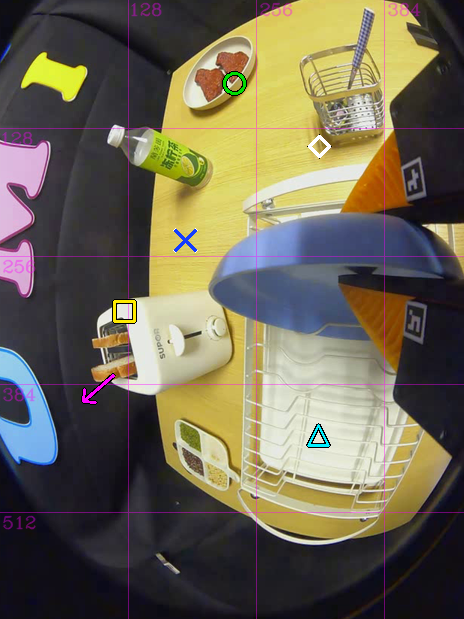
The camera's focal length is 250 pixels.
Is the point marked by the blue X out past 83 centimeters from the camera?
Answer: No.
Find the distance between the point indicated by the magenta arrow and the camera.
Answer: 43.0 centimeters.
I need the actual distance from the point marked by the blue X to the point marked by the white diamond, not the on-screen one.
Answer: 30.8 centimeters.
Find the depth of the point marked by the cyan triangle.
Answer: 28.7 centimeters.
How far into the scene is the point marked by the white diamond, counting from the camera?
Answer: 25.3 centimeters.
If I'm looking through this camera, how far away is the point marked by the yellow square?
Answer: 28.9 centimeters.
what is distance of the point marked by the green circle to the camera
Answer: 29.2 centimeters.
